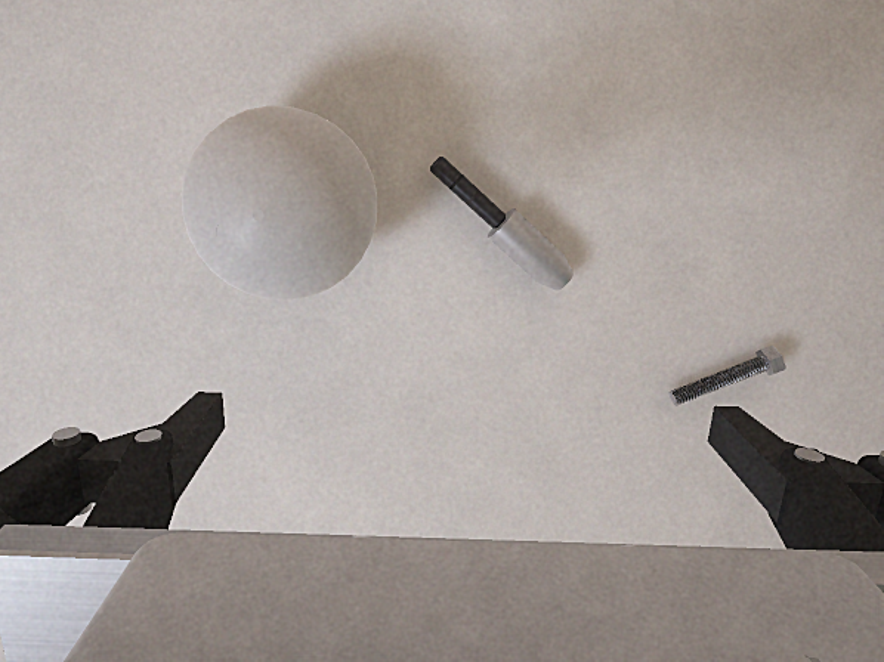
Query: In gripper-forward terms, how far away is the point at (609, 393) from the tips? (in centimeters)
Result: Around 8.6 centimeters
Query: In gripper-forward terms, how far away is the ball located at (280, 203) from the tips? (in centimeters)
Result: Around 3.3 centimeters
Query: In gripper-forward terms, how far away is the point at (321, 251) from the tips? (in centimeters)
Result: Around 3.8 centimeters
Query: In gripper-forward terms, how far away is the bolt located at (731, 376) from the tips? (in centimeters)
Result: Around 8.0 centimeters
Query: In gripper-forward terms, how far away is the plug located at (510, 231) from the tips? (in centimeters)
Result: Around 7.6 centimeters
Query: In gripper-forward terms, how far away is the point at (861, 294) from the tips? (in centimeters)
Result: Around 8.9 centimeters
